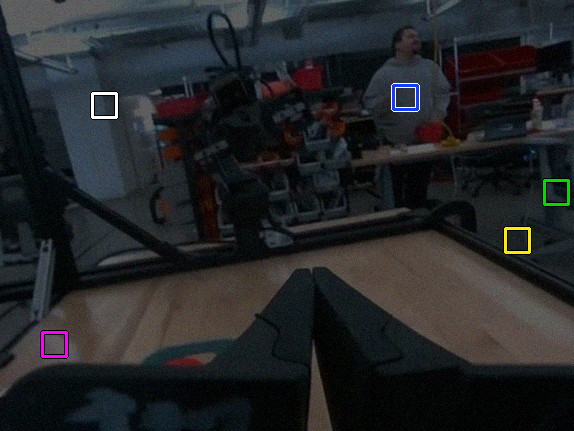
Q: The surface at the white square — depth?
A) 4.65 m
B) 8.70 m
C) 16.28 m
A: A
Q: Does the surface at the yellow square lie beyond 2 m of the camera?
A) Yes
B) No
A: A
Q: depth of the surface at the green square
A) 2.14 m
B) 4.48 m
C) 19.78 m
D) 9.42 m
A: A
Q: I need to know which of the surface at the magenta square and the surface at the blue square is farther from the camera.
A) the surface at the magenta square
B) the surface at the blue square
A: B
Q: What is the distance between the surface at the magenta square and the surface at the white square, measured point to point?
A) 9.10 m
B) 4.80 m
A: B
